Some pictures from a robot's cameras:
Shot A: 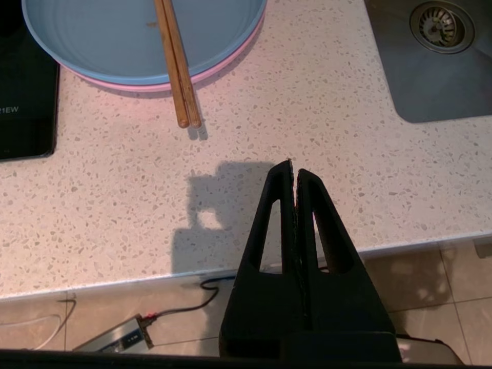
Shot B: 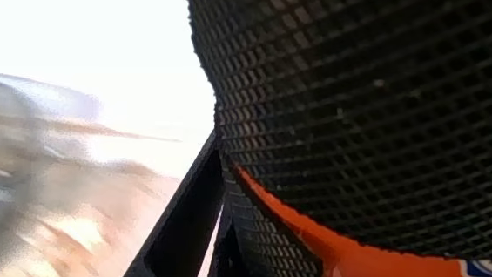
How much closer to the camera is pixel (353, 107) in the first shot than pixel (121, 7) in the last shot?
143 millimetres
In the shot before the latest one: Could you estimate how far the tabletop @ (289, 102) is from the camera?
290 millimetres
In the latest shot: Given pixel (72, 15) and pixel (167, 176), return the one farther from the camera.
pixel (167, 176)
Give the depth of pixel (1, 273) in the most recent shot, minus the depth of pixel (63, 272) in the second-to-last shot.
254 millimetres
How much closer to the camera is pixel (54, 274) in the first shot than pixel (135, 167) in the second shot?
320 millimetres
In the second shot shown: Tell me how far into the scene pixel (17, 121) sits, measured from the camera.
504 millimetres
